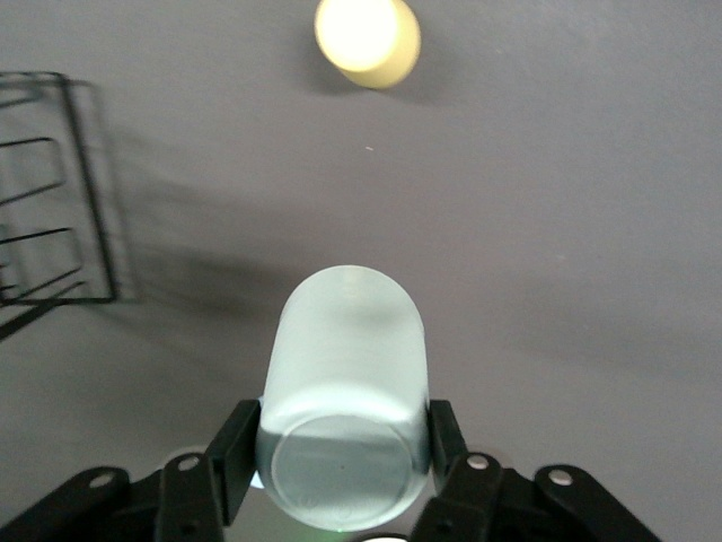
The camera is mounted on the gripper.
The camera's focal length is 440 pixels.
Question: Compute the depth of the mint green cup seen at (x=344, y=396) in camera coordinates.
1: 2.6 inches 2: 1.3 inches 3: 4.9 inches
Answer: 3

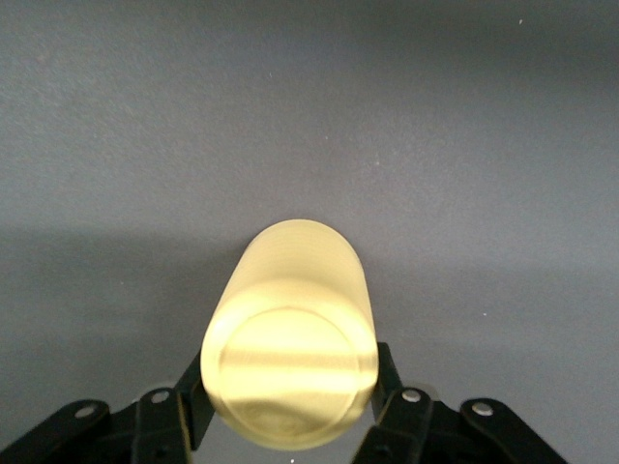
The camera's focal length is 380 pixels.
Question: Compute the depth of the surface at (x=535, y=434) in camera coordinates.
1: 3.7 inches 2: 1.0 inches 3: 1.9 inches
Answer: 1

